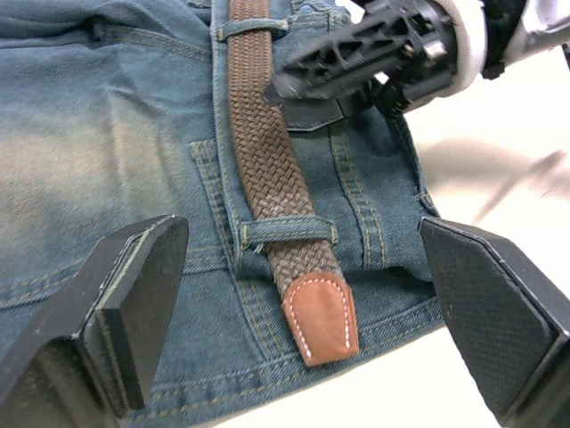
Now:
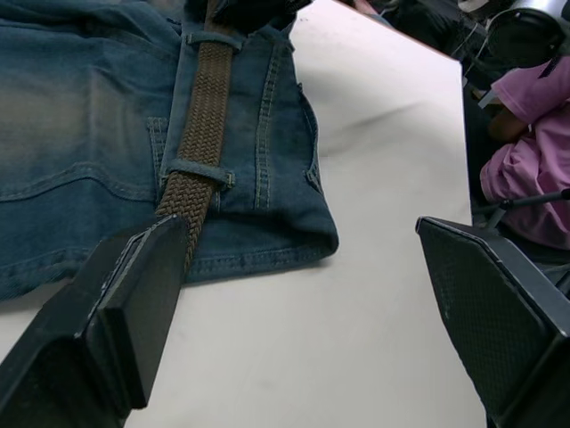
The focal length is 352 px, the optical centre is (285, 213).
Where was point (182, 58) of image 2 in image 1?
[219, 56]
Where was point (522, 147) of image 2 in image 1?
out of view
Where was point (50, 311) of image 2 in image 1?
on the gripper
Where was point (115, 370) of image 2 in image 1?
on the gripper
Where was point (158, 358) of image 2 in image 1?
on the gripper
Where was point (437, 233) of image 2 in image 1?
on the gripper
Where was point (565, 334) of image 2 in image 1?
on the gripper
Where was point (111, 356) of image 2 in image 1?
on the gripper
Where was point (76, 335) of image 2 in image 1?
on the gripper
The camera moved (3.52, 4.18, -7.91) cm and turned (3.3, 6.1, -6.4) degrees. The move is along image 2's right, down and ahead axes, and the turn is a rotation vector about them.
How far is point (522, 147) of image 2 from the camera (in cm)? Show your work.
Match in image 1: out of view, so can't triangulate
Depth ≈ 89.8 cm
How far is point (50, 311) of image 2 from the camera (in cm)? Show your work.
Match in image 1: it moves with the camera, so can't triangulate
Depth ≈ 5.7 cm
